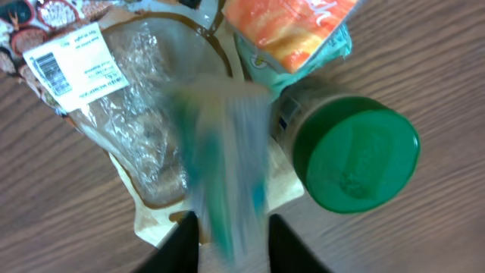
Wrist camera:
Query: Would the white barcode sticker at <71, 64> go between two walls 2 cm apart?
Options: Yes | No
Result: No
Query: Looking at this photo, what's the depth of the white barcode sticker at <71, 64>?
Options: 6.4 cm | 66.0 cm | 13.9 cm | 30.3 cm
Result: 13.9 cm
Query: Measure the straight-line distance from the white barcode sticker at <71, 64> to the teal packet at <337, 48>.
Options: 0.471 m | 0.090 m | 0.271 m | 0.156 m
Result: 0.156 m
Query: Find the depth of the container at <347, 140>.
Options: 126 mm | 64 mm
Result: 126 mm
